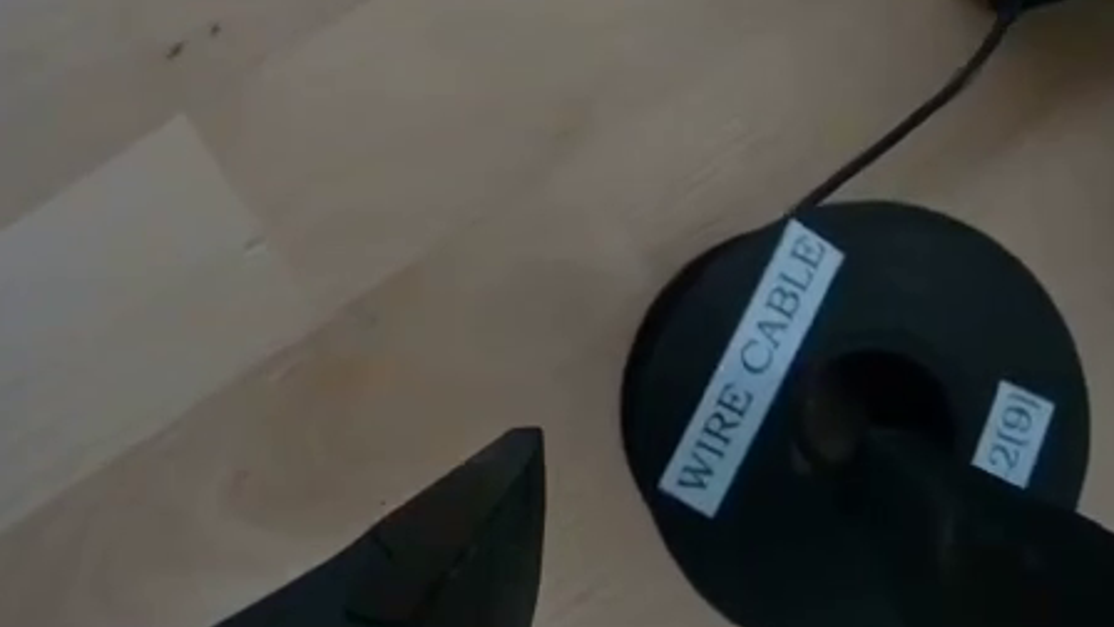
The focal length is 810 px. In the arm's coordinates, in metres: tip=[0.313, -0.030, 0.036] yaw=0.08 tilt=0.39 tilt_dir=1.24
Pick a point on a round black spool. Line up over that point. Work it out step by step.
Round black spool: at (936, 327)
Spot straight below the gripper: (689, 454)
Gap right in the image ~ 0.038 m
Gap up in the image ~ 0.018 m
Image right, in the arm's axes = (cos(yaw), sin(yaw)) = (cos(0.08), sin(0.08)) = (0.997, 0.080)
Image up, in the arm's axes = (-sin(yaw), cos(yaw)) = (-0.080, 0.997)
Move = gap right * image right + gap up * image up = 0.038 * (0.997, 0.080) + 0.018 * (-0.080, 0.997) = (0.036, 0.021) m
Target = tip + move = (0.313, -0.030) + (0.036, 0.021) = (0.349, -0.009) m
Distance to move = sqrt(0.036**2 + 0.021**2) = 0.042 m
Already lined up (within 0.02 m)? 0.042 >= 0.02, so no
